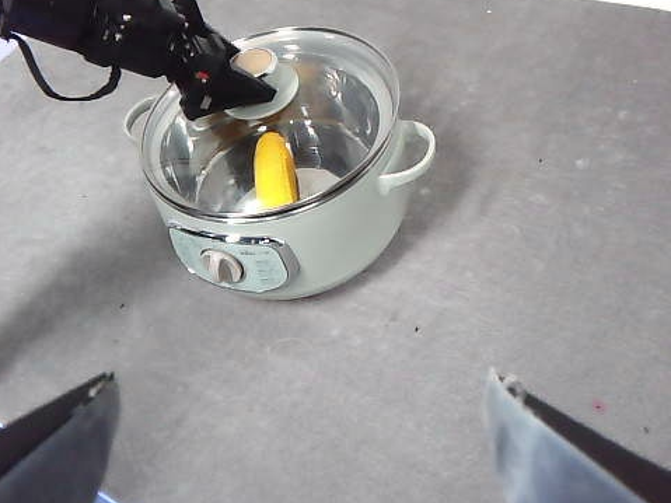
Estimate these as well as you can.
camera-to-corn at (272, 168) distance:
23.9 inches
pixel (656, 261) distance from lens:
22.7 inches
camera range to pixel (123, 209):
28.1 inches
